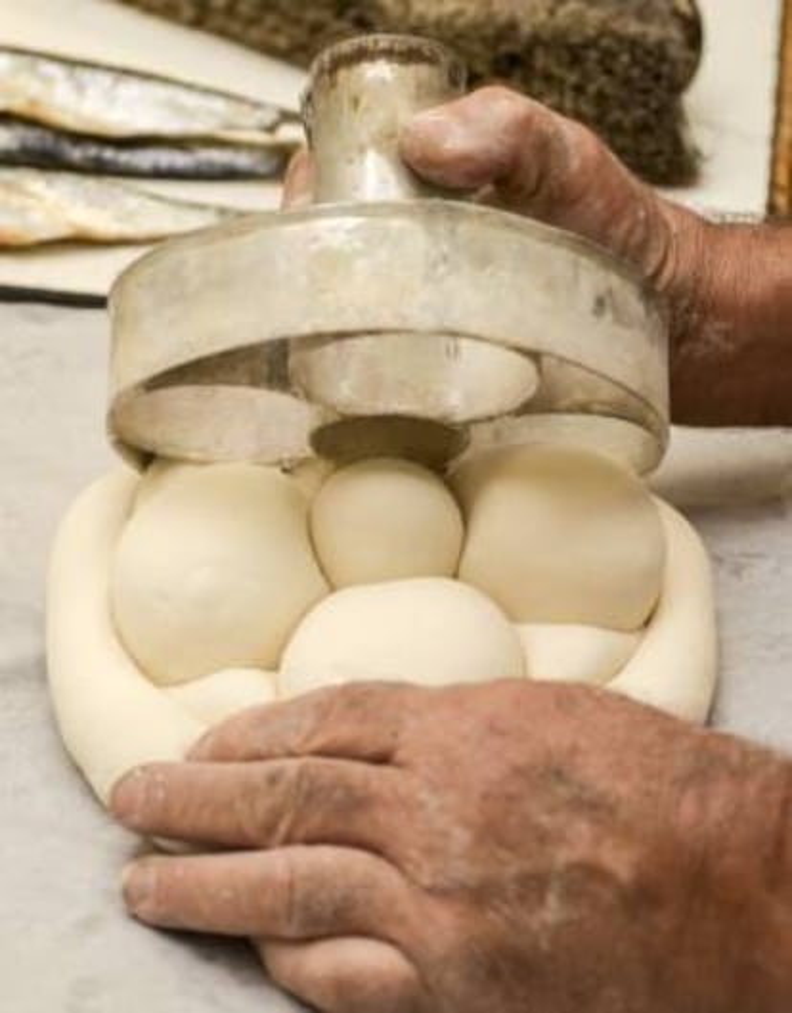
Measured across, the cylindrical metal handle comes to 5cm.
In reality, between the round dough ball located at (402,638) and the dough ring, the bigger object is the dough ring.
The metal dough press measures 17cm across.
